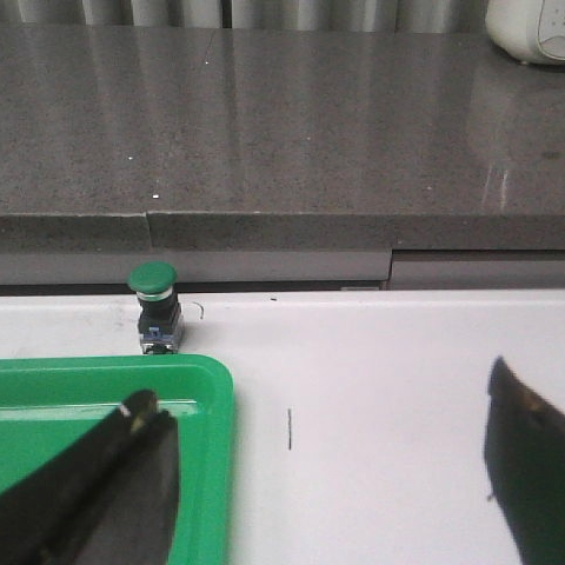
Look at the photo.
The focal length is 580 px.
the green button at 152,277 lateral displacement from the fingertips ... left: 13.8 centimeters
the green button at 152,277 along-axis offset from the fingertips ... 34.1 centimeters
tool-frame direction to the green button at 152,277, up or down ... down
